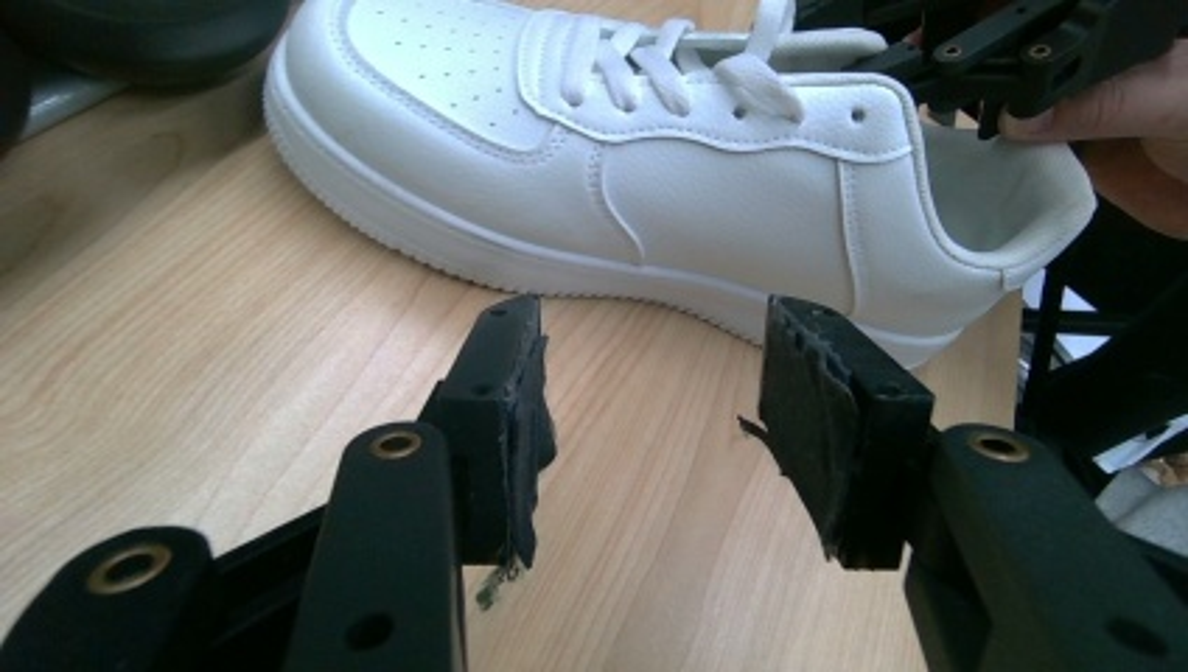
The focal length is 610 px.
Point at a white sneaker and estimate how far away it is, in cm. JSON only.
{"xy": [570, 152], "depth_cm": 17.9}
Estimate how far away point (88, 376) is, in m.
0.16
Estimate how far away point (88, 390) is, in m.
0.16
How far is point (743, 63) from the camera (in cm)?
17.1
